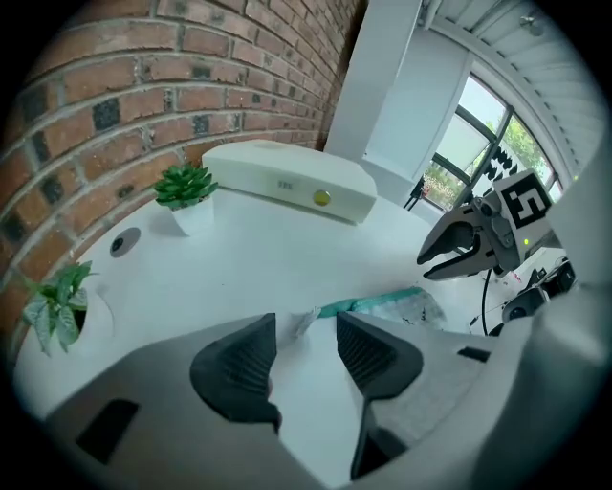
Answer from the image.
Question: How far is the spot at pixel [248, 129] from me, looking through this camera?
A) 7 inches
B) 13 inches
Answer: B) 13 inches

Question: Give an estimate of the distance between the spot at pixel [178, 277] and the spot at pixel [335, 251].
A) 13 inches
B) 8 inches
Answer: B) 8 inches

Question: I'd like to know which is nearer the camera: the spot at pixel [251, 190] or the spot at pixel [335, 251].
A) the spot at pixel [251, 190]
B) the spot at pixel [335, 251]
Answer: B) the spot at pixel [335, 251]

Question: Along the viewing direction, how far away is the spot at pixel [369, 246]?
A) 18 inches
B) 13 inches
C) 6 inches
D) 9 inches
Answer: D) 9 inches

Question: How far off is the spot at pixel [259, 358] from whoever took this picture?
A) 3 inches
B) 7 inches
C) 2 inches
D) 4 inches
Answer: A) 3 inches

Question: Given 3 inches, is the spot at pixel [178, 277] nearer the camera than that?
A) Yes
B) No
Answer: B) No

